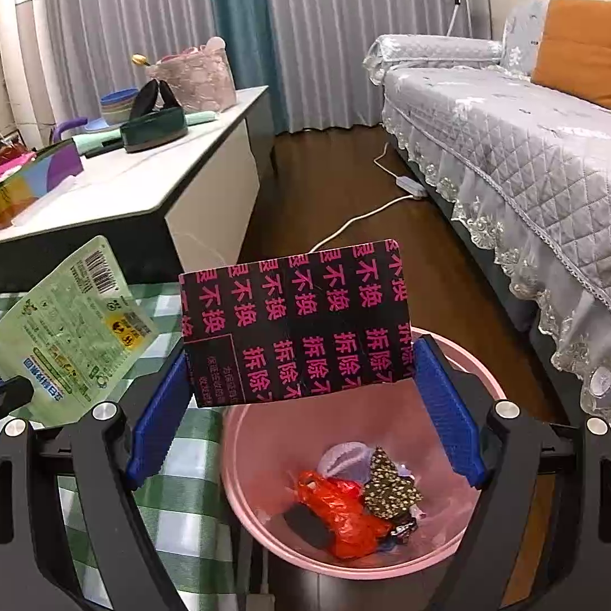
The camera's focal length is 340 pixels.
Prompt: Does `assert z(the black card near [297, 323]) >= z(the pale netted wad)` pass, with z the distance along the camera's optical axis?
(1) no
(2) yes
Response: 1

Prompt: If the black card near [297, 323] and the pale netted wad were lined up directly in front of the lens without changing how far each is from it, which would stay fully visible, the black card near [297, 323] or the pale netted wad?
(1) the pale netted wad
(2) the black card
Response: 2

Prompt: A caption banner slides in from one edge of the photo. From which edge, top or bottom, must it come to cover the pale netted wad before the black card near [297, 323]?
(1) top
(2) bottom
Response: 2

